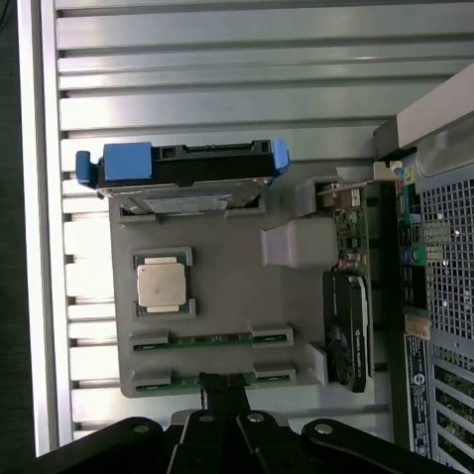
(1) For the square silver processor, is its width over 90 mm? Return a boolean.
Solution: false
(2) How far away does the square silver processor sit from the point where this was shot? A rough figure will do.
Solution: 351 mm
